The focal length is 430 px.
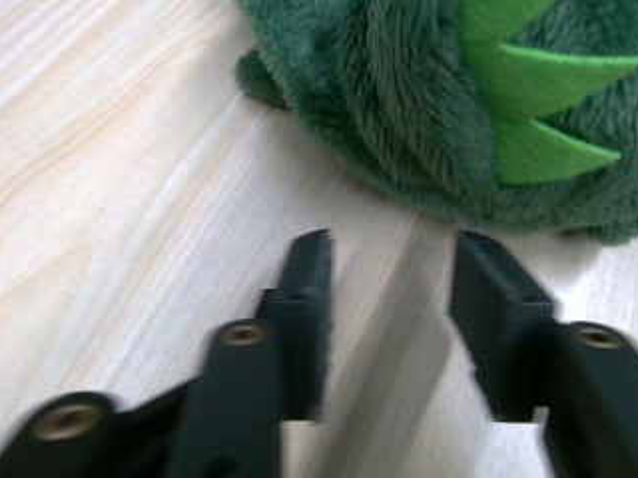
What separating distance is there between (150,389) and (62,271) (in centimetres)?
4.1

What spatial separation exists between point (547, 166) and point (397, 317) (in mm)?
54

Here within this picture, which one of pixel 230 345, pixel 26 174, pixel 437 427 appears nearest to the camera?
pixel 230 345

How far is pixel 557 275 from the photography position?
0.118 meters

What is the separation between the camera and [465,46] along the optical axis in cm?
7.2

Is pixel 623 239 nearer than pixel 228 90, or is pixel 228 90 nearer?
pixel 623 239

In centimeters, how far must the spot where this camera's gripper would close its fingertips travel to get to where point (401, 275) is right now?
0.8

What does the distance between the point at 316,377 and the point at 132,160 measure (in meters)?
0.095

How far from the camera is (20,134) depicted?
13.9 cm

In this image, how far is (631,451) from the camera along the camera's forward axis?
4.4cm

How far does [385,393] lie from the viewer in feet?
0.348

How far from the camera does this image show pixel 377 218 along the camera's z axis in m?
0.126

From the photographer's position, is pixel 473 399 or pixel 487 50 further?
pixel 473 399

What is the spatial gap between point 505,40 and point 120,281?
107 mm

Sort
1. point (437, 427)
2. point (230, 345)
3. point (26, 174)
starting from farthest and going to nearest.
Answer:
point (26, 174) → point (437, 427) → point (230, 345)

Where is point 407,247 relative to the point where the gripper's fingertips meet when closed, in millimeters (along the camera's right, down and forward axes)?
(6, -5, 10)

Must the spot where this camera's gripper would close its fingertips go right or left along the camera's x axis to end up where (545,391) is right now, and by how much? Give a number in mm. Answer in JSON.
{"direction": "right", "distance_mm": 19}

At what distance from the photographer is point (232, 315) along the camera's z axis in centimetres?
11.5

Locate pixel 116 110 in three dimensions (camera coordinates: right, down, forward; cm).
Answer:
(-6.4, -4.1, 14.3)

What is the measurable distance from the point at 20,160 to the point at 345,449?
0.124m

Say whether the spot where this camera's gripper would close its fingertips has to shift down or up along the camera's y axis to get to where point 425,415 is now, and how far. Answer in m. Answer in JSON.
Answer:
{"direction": "down", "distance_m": 0.036}

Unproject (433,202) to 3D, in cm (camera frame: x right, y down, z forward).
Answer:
(2.9, -0.9, 10.8)

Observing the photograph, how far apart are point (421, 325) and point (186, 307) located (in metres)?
0.062

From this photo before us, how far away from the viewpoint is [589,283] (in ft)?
0.382

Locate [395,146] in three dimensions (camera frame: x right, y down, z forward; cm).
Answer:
(1.8, -2.2, 9.9)

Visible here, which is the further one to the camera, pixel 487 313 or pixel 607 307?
pixel 607 307

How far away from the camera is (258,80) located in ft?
0.458
